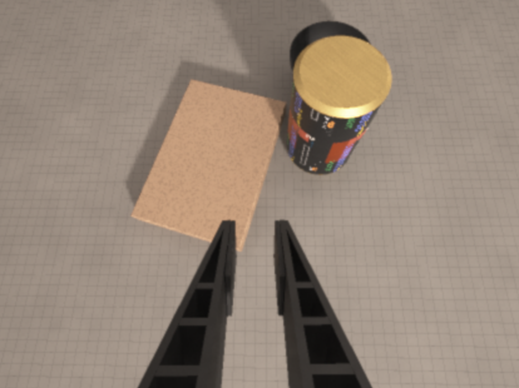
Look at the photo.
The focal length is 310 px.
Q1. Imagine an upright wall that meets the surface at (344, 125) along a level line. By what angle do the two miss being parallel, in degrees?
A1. 0

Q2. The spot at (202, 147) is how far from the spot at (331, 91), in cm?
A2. 14.8

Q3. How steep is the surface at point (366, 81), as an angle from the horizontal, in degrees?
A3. 0

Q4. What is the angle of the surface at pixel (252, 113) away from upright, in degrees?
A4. 90

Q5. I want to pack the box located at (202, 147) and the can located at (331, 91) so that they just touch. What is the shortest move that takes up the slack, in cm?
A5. 1.0

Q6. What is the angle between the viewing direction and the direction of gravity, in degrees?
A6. 16

